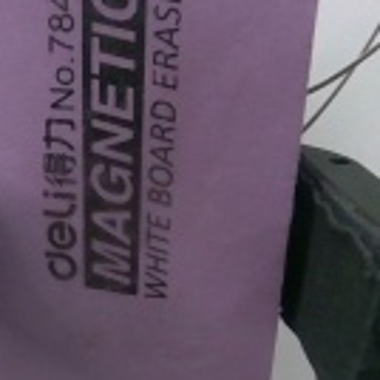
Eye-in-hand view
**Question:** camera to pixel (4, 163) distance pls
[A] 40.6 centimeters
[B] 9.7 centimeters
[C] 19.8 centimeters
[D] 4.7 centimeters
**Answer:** B

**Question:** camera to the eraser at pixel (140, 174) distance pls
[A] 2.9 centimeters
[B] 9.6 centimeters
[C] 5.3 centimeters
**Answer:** B

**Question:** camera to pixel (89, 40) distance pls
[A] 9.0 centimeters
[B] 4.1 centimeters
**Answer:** A

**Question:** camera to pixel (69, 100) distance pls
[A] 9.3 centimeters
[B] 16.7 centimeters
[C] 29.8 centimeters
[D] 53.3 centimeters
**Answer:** A

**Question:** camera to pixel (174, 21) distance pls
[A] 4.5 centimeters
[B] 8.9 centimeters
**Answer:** B

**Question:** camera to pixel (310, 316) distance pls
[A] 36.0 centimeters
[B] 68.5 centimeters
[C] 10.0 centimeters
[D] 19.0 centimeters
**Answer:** C

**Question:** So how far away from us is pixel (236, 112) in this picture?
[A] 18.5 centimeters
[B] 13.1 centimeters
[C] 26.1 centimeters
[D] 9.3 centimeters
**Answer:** D

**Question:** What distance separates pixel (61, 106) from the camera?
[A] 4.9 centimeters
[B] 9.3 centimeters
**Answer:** B

